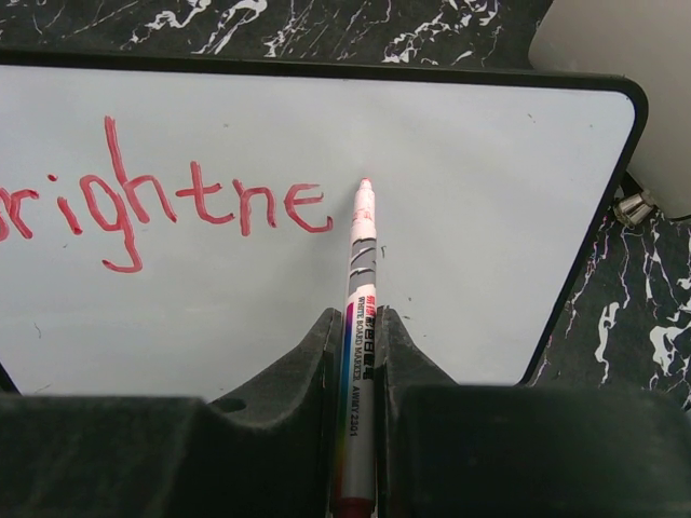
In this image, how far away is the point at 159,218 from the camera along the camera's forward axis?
20.0cm

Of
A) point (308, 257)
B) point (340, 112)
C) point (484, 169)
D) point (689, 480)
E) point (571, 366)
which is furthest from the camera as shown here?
point (571, 366)

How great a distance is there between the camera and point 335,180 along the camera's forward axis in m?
0.20

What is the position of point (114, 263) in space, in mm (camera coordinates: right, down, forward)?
(-100, 2, 211)

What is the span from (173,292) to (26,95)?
0.10 meters

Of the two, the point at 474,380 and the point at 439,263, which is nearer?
the point at 439,263

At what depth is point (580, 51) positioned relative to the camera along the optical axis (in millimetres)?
291

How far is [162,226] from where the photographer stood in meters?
0.20

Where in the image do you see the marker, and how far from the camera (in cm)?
(360, 275), 15.2 cm

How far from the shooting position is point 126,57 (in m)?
0.16

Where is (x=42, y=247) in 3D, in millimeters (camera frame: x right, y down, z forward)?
(-125, -5, 203)

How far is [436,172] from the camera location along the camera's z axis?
0.20 metres

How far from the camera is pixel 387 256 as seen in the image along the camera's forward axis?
223mm

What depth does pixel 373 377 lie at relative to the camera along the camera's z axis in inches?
4.62

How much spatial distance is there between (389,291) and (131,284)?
0.12 meters

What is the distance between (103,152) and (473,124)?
14.2cm

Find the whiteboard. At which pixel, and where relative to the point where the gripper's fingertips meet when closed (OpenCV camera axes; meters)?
(465,248), offset (0.054, -0.024, 0.075)

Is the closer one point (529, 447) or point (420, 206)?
point (529, 447)

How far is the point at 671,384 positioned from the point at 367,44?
37.7 centimetres
